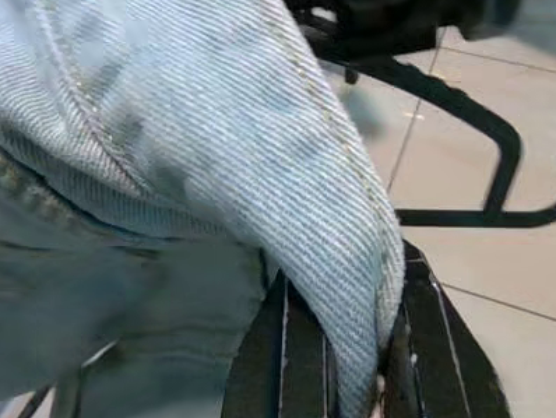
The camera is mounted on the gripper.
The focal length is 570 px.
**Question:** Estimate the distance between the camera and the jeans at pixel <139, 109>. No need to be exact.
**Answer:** ~9 cm

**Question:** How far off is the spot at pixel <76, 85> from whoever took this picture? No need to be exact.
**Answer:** ~10 cm

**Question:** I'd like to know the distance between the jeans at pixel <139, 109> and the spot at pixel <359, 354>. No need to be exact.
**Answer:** ~5 cm

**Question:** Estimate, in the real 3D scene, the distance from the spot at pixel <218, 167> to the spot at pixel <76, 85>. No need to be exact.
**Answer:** ~4 cm

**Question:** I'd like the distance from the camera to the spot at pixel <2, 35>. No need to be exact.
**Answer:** ~11 cm

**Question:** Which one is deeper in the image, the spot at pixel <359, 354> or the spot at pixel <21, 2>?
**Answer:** the spot at pixel <21, 2>

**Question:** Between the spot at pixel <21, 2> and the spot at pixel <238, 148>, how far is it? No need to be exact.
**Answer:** ~6 cm

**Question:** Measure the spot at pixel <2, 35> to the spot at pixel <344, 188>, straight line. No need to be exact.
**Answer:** ~8 cm

